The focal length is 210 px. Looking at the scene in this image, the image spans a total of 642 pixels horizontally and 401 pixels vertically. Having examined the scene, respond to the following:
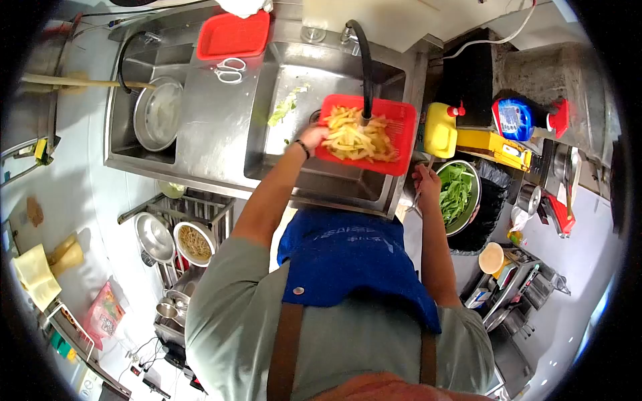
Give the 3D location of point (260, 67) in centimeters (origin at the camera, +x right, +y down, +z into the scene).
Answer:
(-17.5, -40.4, 58.7)

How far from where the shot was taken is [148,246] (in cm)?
102.0

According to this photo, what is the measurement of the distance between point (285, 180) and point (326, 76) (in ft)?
1.992

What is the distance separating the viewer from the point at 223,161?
668 mm

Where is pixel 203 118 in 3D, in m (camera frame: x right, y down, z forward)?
(-0.388, -0.247, 0.626)

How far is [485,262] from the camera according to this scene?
56.26 inches

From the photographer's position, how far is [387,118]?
536 mm

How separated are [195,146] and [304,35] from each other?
545mm

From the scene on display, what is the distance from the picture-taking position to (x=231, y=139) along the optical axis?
651 millimetres

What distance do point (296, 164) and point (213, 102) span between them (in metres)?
0.395

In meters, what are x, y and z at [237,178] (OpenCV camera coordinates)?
(-0.266, -0.034, 0.690)

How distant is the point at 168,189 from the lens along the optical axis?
120.3 centimetres

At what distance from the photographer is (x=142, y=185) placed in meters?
0.989

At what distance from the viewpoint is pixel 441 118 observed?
59.4 cm

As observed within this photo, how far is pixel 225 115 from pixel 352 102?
42.1cm

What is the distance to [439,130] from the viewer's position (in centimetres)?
59.7
